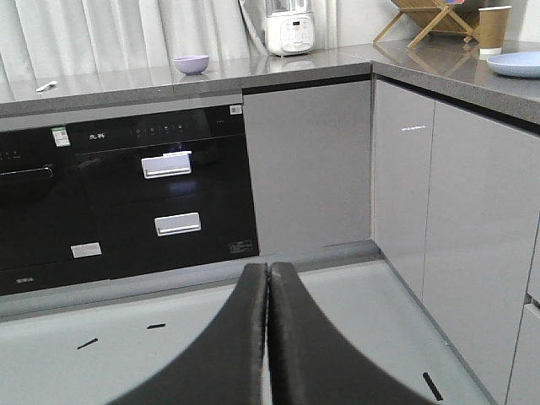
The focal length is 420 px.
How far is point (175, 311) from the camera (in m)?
1.611
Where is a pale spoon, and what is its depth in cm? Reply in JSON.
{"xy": [45, 85], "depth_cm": 158.5}
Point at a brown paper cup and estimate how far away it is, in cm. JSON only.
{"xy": [493, 29], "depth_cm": 126.8}
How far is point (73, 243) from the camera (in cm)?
156.8
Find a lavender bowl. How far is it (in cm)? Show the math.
Pixel: (192, 64)
Opposite edges: (176, 66), (208, 64)
Size in pixels = sqrt((208 - 176)^2 + (66 - 64)^2) = 32 px
Physical size: about 11.5 cm
Distance = focal length * physical size / size in pixels = 420 * 11.5 / 32 = 150.9 cm
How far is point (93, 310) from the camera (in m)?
1.663
